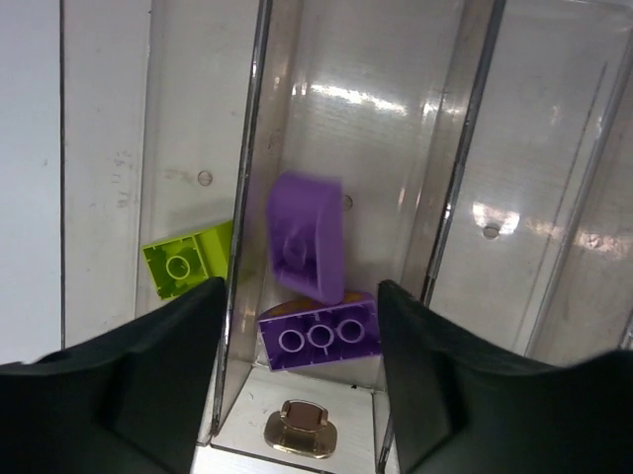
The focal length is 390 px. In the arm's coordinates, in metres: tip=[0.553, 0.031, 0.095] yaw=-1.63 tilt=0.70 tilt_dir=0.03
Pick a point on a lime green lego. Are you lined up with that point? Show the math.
Lime green lego: at (185, 261)
Going straight down, the gripper lands at: (308, 261)
Error right in the image ≈ -0.064 m
Error up in the image ≈ -0.002 m
Image right, in the arm's axes = (cos(yaw), sin(yaw)) = (cos(-1.63), sin(-1.63)) = (-0.059, -0.998)
Image up, in the arm's axes = (-sin(yaw), cos(yaw)) = (0.998, -0.059)
Move = error right × image right + error up × image up = -0.064 × (-0.059, -0.998) + (-0.002) × (0.998, -0.059) = (0.002, 0.064) m
New position = tip + move = (0.553, 0.031) + (0.002, 0.064) = (0.555, 0.095) m
Distance to move = √(0.002² + 0.064²) = 0.064 m
Lined up (within 0.02 m)? 0.064 ≥ 0.02, so no
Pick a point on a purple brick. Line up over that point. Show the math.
Purple brick: at (304, 331)
Going straight down, the gripper lands at: (308, 261)
Error right in the image ≈ -0.003 m
Error up in the image ≈ -0.037 m
Image right, in the arm's axes = (cos(yaw), sin(yaw)) = (cos(-1.63), sin(-1.63)) = (-0.059, -0.998)
Image up, in the arm's axes = (-sin(yaw), cos(yaw)) = (0.998, -0.059)
Move = error right × image right + error up × image up = -0.003 × (-0.059, -0.998) + (-0.037) × (0.998, -0.059) = (-0.037, 0.005) m
New position = tip + move = (0.553, 0.031) + (-0.037, 0.005) = (0.516, 0.036) m
Distance to move = √((-0.037)² + 0.005²) = 0.037 m
Lined up before moving (within 0.02 m)? 0.037 ≥ 0.02, so no
